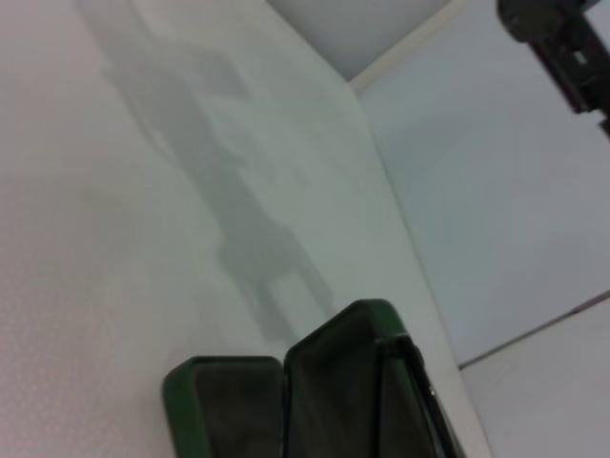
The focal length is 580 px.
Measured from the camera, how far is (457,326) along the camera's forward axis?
1.505 feet

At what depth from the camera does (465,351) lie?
17.63 inches
